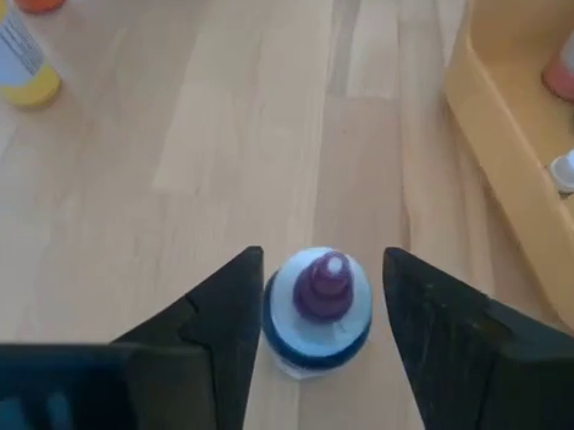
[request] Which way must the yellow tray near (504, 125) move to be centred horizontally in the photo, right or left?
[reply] left
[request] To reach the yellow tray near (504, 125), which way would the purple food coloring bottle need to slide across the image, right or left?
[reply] right
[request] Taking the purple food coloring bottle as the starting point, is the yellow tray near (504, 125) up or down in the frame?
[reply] up
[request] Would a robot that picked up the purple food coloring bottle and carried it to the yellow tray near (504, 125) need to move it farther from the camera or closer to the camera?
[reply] farther
